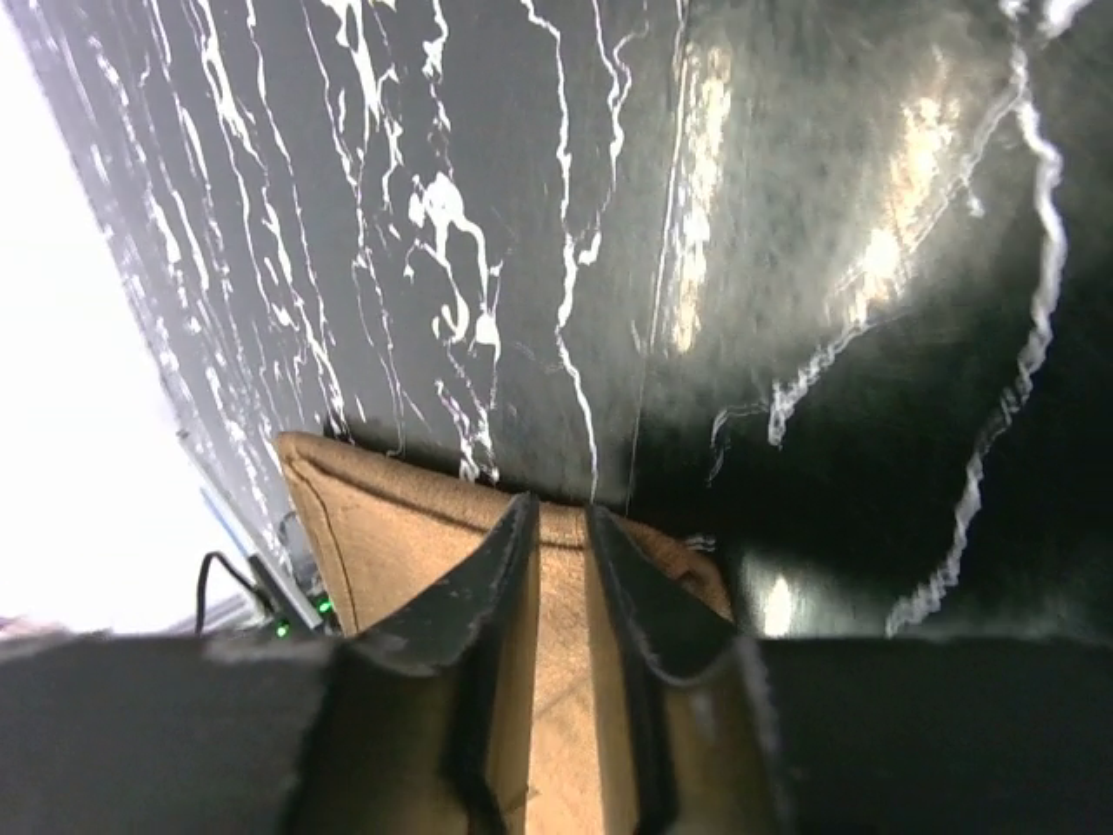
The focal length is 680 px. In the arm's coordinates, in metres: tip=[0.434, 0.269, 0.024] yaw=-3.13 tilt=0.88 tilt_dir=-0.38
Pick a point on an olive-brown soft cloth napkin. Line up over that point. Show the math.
Olive-brown soft cloth napkin: at (392, 526)
Where the gripper would land: (595, 490)
Gap right in the picture ≈ -0.095 m
Gap up in the picture ≈ -0.067 m
Picture right, in the arm's axes = (cos(yaw), sin(yaw)) = (cos(-3.13), sin(-3.13)) = (-1.000, -0.012)
Picture up, in the arm's axes = (-sin(yaw), cos(yaw)) = (0.012, -1.000)
Move = gap right × picture right + gap up × picture up = -0.095 × (-1.000, -0.012) + (-0.067) × (0.012, -1.000) = (0.094, 0.068) m
Goal = tip + move = (0.434, 0.269) + (0.094, 0.068) = (0.528, 0.337) m
Distance to move = √(0.094² + 0.068²) = 0.116 m
Lined up already (within 0.02 m)? 0.116 ≥ 0.02, so no
